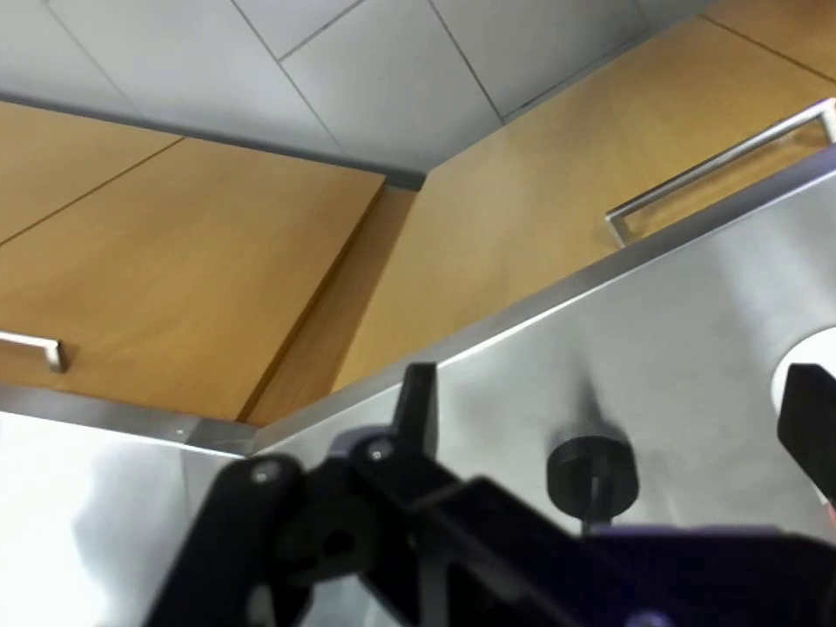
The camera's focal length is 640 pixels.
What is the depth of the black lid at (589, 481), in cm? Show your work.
Real size ≈ 6.8 cm
Endpoints: (546, 487), (637, 475)
Apparent size = sqrt((637 - 546)^2 + (487 - 475)^2) = 92 px
Depth = focal length * real size / apparent size = 640 * 6.8 / 92 = 47.3 cm
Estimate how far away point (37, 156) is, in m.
1.04
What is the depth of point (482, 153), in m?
1.11
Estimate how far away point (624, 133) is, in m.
0.75
